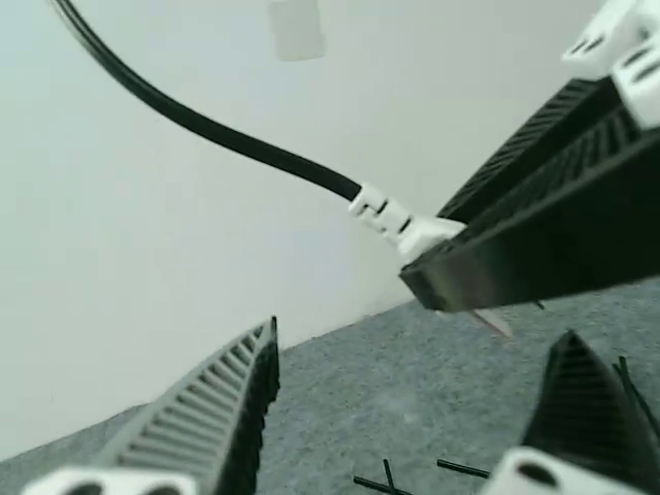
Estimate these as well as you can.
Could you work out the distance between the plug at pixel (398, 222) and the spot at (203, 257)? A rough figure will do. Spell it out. forty-four centimetres
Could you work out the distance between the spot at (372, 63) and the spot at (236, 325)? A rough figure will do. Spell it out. thirty-five centimetres
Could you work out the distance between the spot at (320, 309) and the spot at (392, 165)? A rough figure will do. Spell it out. twenty centimetres
